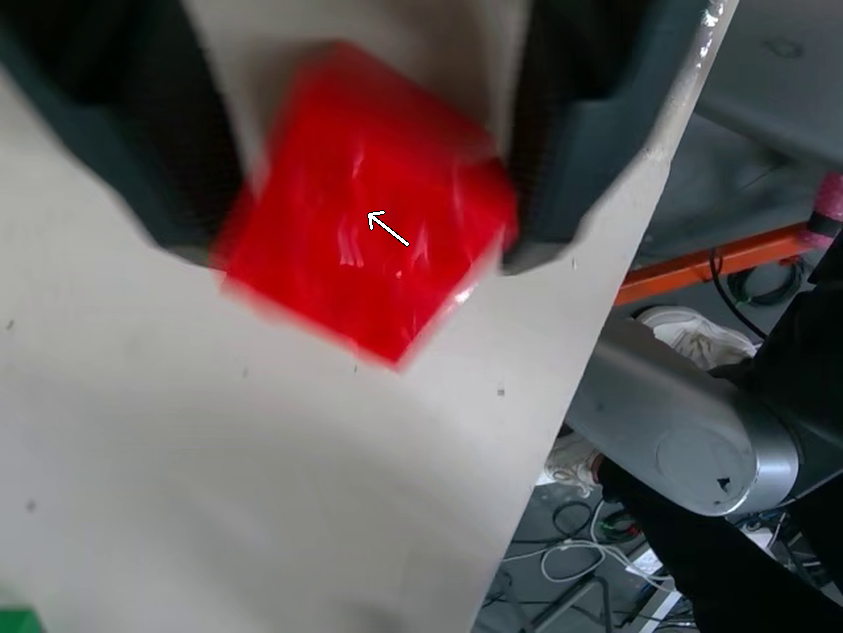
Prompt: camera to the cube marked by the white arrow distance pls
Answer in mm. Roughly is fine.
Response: 73 mm

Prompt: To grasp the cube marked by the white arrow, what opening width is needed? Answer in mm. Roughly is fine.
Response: 33 mm

